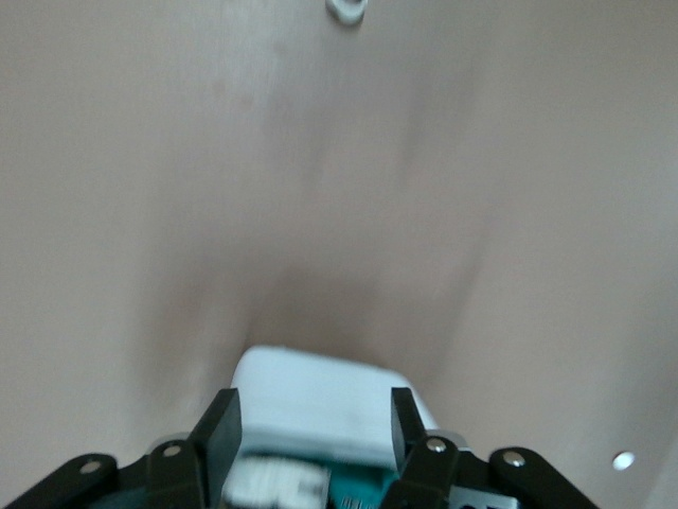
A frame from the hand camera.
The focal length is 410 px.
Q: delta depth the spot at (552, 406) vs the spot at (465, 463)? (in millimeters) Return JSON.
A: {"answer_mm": 264}
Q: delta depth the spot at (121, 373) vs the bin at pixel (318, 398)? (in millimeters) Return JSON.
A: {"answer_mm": 43}
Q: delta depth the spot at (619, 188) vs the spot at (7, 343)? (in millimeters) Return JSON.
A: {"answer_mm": 48}
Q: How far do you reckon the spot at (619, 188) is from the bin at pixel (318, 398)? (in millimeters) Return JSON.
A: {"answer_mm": 295}
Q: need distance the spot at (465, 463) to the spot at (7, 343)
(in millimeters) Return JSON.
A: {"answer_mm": 323}
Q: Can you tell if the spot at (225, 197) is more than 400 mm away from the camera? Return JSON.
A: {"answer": false}
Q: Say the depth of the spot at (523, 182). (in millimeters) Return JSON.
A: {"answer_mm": 323}
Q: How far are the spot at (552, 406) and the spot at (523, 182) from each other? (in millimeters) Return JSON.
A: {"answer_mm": 209}
